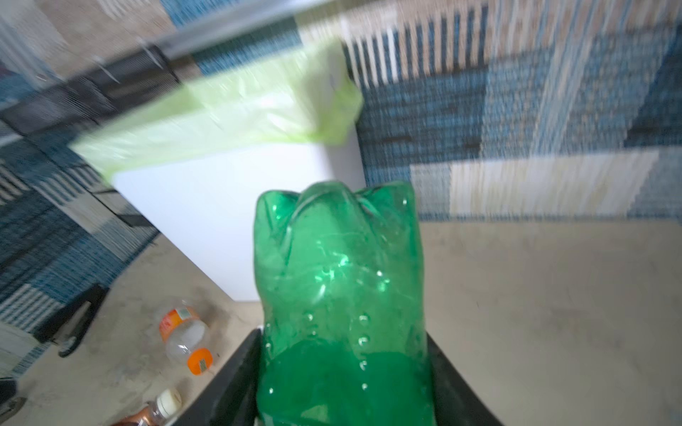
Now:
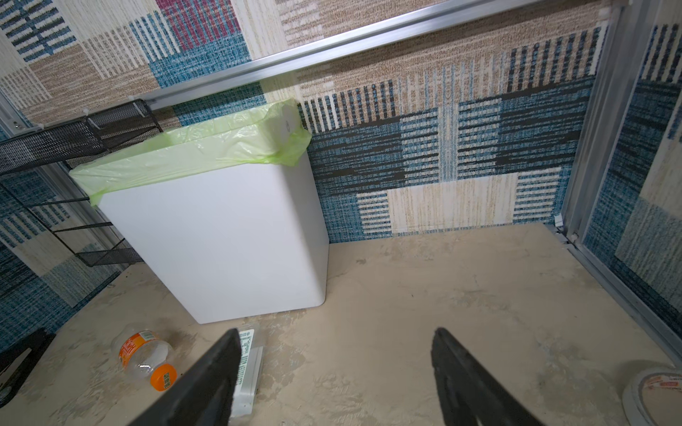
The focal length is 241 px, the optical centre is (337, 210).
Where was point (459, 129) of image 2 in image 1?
[583, 81]
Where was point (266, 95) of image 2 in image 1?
[302, 32]
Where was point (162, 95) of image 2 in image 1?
[177, 39]
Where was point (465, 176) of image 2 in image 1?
[571, 150]
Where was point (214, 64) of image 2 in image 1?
out of view
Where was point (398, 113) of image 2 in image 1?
[487, 58]
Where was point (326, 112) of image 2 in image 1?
[382, 57]
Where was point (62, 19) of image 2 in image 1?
out of view
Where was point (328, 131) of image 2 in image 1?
[382, 84]
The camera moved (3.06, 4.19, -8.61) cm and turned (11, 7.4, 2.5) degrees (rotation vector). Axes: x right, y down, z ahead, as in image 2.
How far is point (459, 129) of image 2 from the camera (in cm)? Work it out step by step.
Same point in image 1: (583, 81)
Lens distortion: small, but non-square pixels can throw off triangulation
Depth by eye ≈ 45.0 cm
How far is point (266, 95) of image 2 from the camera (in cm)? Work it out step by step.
Same point in image 1: (302, 32)
Lens distortion: small, but non-square pixels can throw off triangulation
Depth by eye ≈ 47.0 cm
